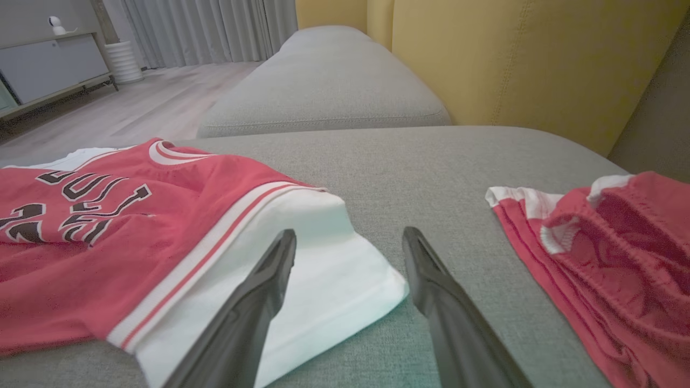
Judging by eye, the surface at column 297, row 66 is 78.7 cm from the camera.
Along the camera's viewing axis, the surface at column 352, row 219 is 20.6 cm out.
Along the camera's viewing axis, the surface at column 420, row 335 is 13.9 cm out.
In camera coordinates, the surface at column 162, row 127 has a depth of 151.8 cm.
Between the surface at column 218, row 276 and the surface at column 243, row 69, the one more in the foreground is the surface at column 218, row 276.
The z-distance from the camera to the surface at column 98, row 122 is 167.3 cm.
